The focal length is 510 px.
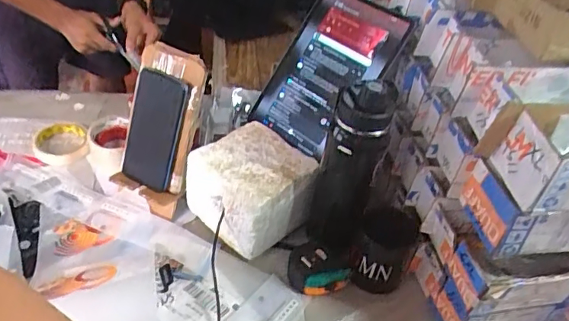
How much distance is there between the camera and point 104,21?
3.756 ft

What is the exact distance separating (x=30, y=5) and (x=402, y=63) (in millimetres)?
859

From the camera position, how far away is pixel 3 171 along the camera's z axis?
846mm

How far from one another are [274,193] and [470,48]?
12.33 inches

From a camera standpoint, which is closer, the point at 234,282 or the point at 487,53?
the point at 487,53

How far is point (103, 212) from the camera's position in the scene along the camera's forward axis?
31.87 inches

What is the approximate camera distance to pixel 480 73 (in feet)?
1.895

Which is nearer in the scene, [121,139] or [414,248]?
[414,248]

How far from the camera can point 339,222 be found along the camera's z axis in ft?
2.492

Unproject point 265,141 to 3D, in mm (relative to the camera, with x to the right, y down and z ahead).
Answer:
(-28, -29, 763)

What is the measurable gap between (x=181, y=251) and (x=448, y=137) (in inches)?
15.84

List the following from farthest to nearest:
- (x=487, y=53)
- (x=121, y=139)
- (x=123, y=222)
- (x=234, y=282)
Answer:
(x=121, y=139), (x=123, y=222), (x=234, y=282), (x=487, y=53)

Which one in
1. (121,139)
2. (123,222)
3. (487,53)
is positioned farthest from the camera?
(121,139)

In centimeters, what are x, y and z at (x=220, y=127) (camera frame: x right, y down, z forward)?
(-12.2, -6.3, 97.3)

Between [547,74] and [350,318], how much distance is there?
0.393 m

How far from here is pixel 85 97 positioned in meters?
1.012

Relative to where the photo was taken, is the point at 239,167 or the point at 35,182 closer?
the point at 239,167

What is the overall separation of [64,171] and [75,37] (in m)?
0.439

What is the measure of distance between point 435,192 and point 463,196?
0.182 feet

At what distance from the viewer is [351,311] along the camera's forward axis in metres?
0.700

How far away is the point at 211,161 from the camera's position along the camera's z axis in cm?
71.6

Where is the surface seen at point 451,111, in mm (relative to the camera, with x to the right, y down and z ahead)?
(208, -60, 632)

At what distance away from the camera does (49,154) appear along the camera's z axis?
2.903ft
